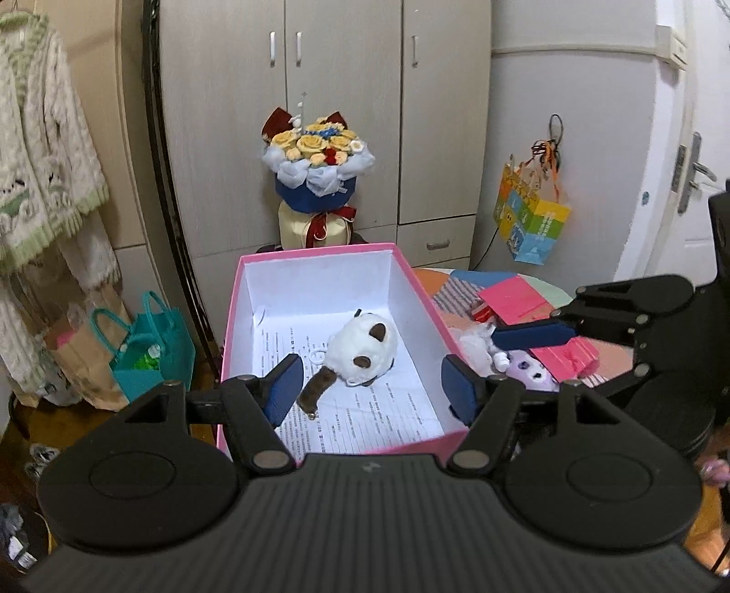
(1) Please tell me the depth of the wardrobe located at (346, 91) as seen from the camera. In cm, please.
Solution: Approximately 87.6 centimetres.
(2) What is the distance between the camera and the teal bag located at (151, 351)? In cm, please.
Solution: 84.9 centimetres from the camera.
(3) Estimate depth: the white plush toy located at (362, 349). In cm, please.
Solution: Close to 35.3 centimetres.
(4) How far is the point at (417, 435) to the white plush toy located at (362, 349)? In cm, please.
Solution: roughly 10.9 centimetres
